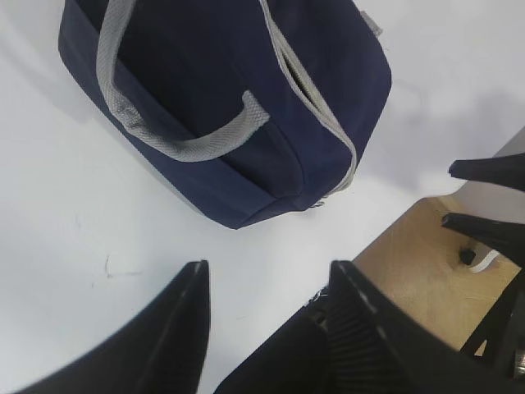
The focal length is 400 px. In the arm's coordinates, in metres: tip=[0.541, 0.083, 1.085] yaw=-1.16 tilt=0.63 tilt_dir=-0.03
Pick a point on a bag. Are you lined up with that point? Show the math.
Bag: at (252, 100)
Spot straight below the gripper: (174, 271)
Error right in the image ≈ 0.016 m
Error up in the image ≈ 0.094 m
Image right, in the arm's axes = (cos(yaw), sin(yaw)) = (cos(-1.16), sin(-1.16)) = (0.399, -0.917)
Image up, in the arm's axes = (-sin(yaw), cos(yaw)) = (0.917, 0.399)
Move = error right × image right + error up × image up = 0.016 × (0.399, -0.917) + 0.094 × (0.917, 0.399) = (0.093, 0.023) m
New position = tip + move = (0.541, 0.083) + (0.093, 0.023) = (0.634, 0.106) m
Length of the move = √(0.093² + 0.023²) = 0.096 m
Lined up (within 0.02 m)? 0.096 ≥ 0.02, so no
